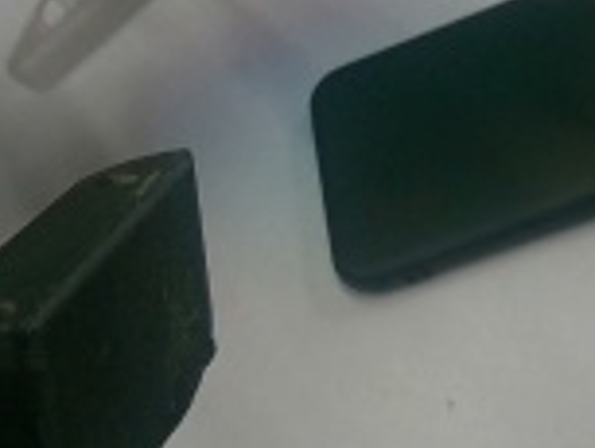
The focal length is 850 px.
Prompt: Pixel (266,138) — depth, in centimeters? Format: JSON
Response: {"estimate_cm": 27.8}

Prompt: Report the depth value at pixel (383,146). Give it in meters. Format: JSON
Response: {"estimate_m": 0.241}

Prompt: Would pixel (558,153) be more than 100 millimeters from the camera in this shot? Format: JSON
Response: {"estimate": true}

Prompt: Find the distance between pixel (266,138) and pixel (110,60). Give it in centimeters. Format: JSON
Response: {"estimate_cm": 8.7}

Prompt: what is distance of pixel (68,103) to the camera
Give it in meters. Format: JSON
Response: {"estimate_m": 0.332}

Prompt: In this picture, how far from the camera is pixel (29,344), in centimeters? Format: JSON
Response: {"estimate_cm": 7.2}

